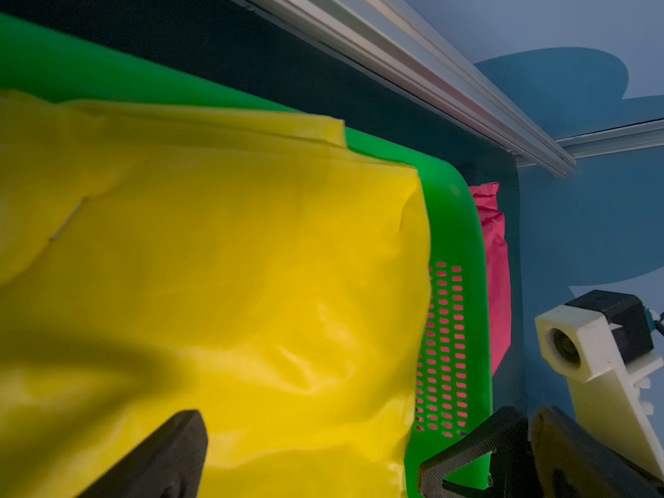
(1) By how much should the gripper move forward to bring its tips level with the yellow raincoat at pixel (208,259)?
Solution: Roughly 35 mm
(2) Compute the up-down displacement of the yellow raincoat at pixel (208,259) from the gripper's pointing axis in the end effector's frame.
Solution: Up 20 mm
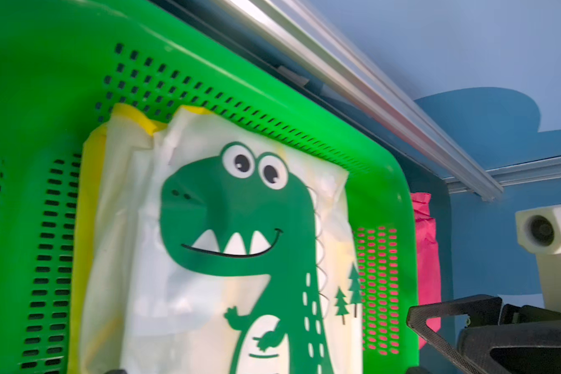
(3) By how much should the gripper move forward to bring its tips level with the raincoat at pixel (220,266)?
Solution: Roughly 76 mm
